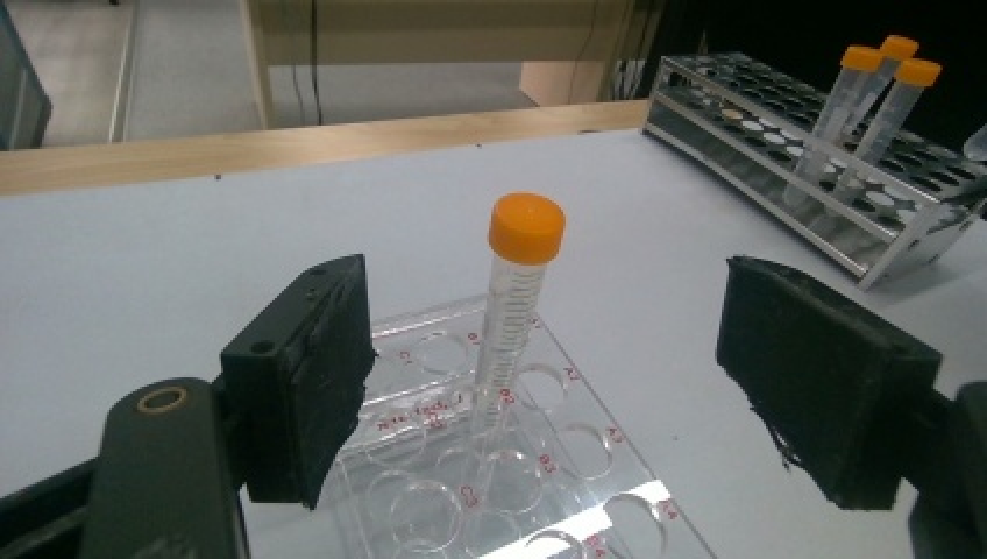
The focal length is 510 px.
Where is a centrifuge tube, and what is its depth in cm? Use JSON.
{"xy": [524, 217], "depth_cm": 13.9}
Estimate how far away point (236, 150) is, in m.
0.410
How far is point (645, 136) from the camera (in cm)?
48.9
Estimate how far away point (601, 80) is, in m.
1.854
